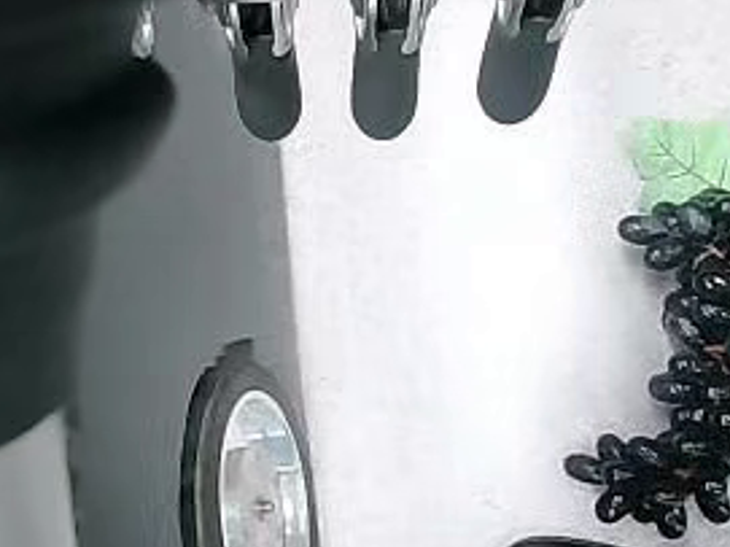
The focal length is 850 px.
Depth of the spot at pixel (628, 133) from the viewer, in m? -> 0.634 m, roughly.
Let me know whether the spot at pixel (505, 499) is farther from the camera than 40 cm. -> yes
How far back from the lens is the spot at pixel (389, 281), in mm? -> Roughly 667 mm.
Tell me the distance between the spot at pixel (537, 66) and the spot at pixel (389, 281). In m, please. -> My estimate is 0.498 m.
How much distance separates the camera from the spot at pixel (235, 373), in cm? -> I'd say 51.4 cm.
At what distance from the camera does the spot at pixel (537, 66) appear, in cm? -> Its depth is about 17.1 cm.
